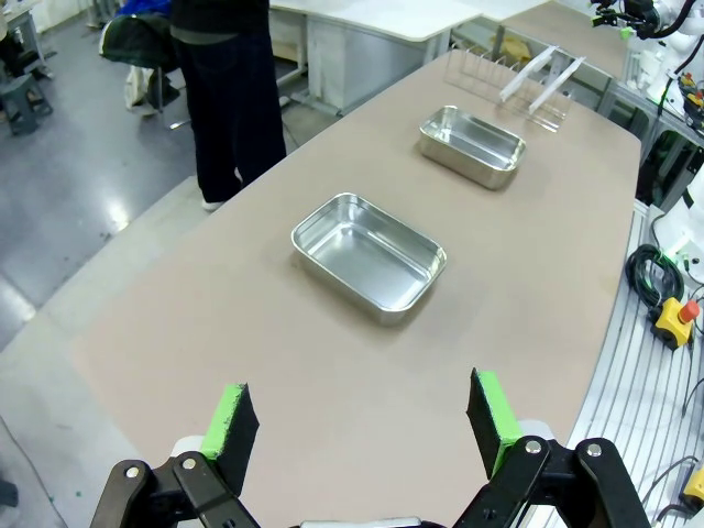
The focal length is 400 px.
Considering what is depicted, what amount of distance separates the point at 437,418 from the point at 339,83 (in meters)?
2.327

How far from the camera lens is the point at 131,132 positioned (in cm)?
217.6

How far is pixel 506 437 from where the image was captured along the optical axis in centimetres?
9.9

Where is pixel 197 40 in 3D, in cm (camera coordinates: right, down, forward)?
(-42.9, -64.3, 84.8)

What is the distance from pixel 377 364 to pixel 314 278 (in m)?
0.150

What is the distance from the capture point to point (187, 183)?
1918 mm

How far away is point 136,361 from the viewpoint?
0.450m

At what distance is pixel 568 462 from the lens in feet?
0.293

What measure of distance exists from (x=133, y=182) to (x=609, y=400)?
7.523 ft

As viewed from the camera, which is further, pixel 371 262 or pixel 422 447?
pixel 371 262

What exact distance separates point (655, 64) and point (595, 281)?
73.45 inches

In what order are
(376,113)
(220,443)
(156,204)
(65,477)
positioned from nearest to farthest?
(220,443), (376,113), (65,477), (156,204)

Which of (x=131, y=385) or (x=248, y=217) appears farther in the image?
(x=248, y=217)

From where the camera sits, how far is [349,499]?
1.265 feet

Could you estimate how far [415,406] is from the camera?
451mm

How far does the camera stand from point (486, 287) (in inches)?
21.89

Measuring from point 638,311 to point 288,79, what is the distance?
8.699ft

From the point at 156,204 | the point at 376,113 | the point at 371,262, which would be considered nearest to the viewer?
the point at 371,262

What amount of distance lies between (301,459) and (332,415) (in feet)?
0.205

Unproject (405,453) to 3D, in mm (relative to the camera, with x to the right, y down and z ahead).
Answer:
(51, 191, 419)

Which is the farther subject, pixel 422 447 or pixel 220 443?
pixel 422 447

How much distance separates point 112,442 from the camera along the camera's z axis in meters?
1.153

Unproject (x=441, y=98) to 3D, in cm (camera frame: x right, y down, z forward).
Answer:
(19.0, -43.5, 84.6)
